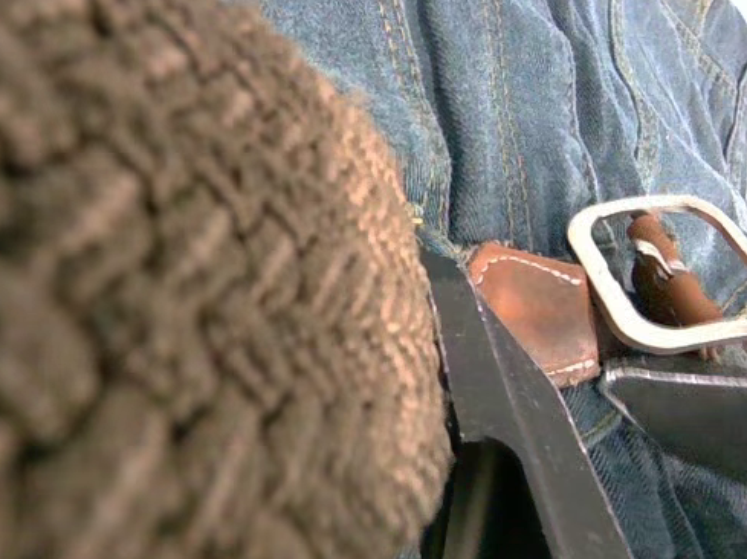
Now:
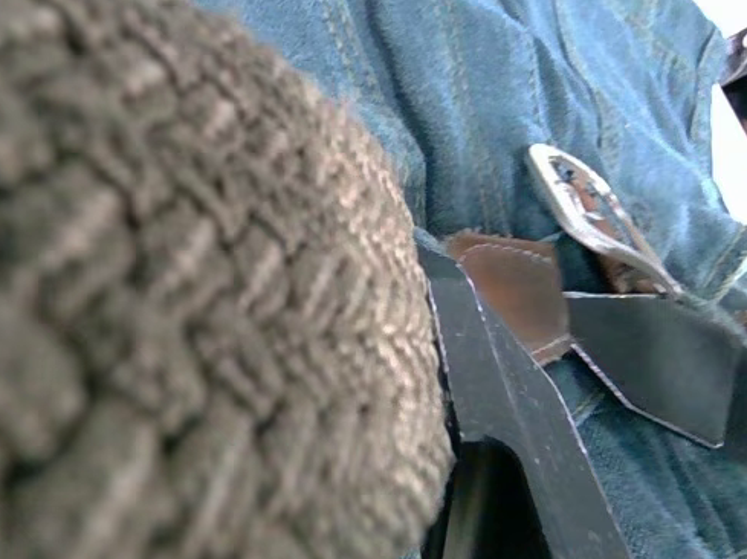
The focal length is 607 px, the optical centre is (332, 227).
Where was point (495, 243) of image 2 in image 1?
[517, 262]
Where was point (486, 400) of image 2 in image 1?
on the gripper
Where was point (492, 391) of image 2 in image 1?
on the gripper
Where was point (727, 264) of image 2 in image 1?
out of view
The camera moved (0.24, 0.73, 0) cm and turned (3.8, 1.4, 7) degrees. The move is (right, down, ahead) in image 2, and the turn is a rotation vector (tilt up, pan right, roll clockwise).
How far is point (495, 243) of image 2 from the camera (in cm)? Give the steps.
In image 1: (517, 262)
Lens distortion: small
Without the rotation = (517, 262) rotated by (-3.8, -1.4, -7) degrees = (507, 280)
Parallax in y = 280 - 243 = 37 px
Pixels from centre = 280 - 227 = 53 px
Depth = (focal length * move down - pixels from centre * move ahead) / parallax = (607 * 0.73 - 53 * 0) / 37 = (443.11 - 0) / 37 = 443.11 / 37 = 12.0 cm
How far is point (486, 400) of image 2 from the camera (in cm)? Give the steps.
In image 1: it moves with the camera, so can't triangulate
Depth by eye ~ 6.3 cm
